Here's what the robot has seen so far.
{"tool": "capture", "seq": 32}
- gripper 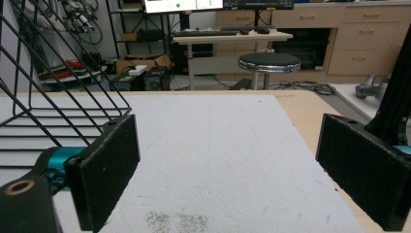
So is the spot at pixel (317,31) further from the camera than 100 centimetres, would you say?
yes

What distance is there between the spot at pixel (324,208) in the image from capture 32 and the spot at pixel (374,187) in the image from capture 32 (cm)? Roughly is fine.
13 centimetres

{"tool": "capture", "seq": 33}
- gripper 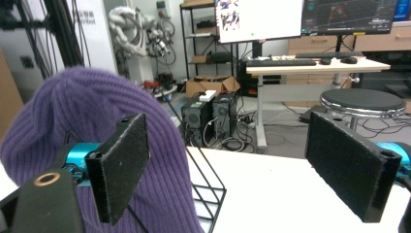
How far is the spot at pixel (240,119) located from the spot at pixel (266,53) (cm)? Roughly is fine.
123 centimetres

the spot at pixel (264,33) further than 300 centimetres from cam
no

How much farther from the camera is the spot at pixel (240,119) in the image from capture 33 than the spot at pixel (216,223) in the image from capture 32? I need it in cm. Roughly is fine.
195 centimetres

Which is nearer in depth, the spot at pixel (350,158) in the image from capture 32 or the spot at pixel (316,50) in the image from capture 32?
the spot at pixel (350,158) in the image from capture 32

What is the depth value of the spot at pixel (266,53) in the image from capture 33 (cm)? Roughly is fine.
284 centimetres

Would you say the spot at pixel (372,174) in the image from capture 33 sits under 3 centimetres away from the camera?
no

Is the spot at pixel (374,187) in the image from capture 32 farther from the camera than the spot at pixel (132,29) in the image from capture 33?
no

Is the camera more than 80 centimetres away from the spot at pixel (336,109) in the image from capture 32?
yes

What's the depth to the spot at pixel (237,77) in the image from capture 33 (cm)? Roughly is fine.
285 centimetres

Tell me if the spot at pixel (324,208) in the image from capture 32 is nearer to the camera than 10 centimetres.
no

